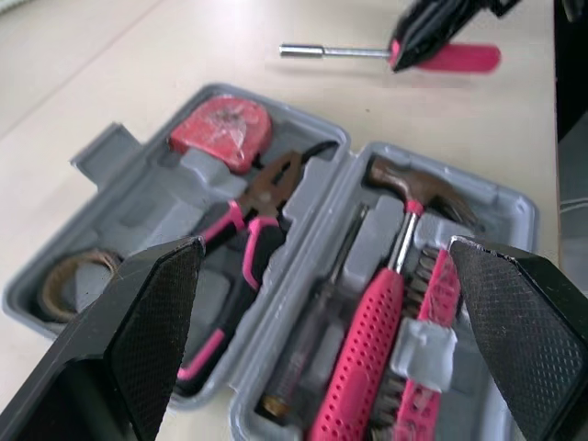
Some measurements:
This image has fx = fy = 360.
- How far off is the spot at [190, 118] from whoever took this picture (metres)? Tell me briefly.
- Close to 0.25 m.
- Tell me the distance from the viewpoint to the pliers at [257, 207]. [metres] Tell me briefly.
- 0.22 m.
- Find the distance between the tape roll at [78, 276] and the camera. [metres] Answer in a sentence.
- I'd estimate 0.20 m.
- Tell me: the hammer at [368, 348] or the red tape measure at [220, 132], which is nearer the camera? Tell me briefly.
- The hammer, by the look of it.
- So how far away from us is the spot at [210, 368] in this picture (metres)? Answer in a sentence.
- It's 0.17 m away.
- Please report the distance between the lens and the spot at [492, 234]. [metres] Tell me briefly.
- About 0.24 m from the camera.
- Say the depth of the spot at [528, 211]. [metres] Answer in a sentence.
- That's 0.23 m.
